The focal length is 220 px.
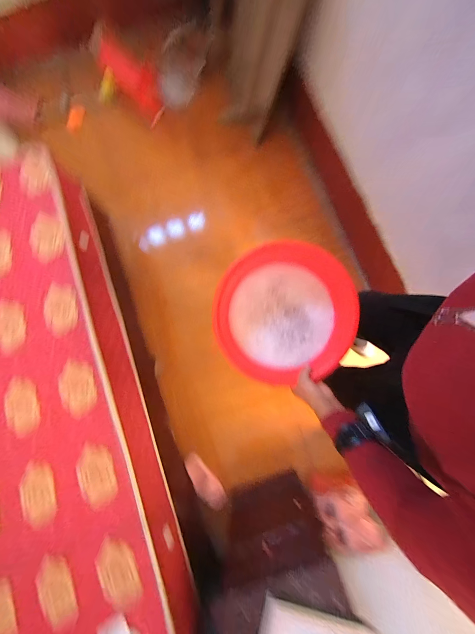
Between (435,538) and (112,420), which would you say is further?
(112,420)

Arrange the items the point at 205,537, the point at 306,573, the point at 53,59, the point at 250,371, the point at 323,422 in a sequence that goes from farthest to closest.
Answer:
the point at 53,59 > the point at 205,537 > the point at 306,573 > the point at 250,371 > the point at 323,422

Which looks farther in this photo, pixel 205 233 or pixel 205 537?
pixel 205 233

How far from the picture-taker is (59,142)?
5.000 ft

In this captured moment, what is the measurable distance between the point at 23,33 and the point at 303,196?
1718mm

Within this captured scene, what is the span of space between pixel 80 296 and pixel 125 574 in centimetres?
92.4

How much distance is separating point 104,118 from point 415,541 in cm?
236.4

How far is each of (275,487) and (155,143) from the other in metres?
2.31

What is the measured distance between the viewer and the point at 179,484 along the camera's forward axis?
1.05m

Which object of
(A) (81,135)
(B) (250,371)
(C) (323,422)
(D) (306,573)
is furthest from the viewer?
(A) (81,135)

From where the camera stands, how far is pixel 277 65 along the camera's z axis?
123.1 centimetres

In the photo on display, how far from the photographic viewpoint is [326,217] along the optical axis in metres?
1.31

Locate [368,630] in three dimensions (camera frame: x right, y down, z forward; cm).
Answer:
(36.5, 87.2, 61.8)

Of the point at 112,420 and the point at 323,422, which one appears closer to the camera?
the point at 323,422

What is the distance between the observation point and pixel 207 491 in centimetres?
107.9

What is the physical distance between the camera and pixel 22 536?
2.351 ft

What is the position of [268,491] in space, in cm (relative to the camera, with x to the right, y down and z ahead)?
(15.3, 85.2, 108.5)

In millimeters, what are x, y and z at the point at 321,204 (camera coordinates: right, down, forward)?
(490, -655, 1296)

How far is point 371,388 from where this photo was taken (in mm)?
666

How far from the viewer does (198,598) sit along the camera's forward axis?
2.435ft

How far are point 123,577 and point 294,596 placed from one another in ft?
1.71

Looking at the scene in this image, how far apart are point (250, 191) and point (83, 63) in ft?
3.91

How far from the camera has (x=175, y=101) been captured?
1537mm
